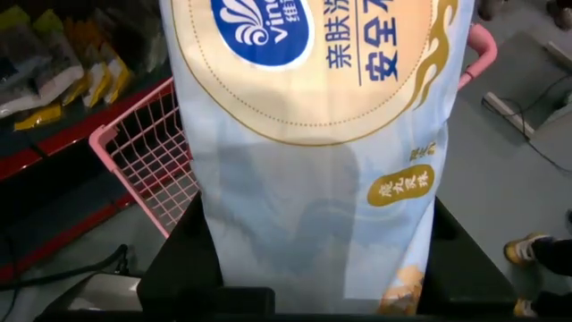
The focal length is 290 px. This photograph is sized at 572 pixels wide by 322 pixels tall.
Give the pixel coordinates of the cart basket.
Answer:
[147,152]

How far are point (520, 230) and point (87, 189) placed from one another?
1786mm

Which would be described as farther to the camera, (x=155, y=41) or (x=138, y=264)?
(x=138, y=264)

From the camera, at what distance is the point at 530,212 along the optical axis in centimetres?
135.9

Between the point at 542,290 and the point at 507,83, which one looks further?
the point at 507,83

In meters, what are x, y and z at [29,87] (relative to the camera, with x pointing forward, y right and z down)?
(0.705, -0.601, -0.182)

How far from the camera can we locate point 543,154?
1448mm

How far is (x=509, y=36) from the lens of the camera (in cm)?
169.0

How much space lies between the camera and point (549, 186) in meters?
1.408

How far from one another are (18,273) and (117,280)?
1.432 feet

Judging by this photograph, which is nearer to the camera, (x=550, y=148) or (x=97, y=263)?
(x=97, y=263)

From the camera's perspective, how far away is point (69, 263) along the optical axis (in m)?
1.060

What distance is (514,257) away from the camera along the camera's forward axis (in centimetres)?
121.7

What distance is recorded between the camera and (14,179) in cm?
73.4

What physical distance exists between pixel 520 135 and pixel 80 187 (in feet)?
6.398

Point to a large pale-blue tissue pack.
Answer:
(313, 134)

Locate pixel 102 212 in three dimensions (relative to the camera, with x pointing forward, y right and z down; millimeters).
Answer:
(1063, -647, 172)

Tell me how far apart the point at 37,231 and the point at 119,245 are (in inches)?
9.97

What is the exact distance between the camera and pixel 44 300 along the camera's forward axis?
1.027m
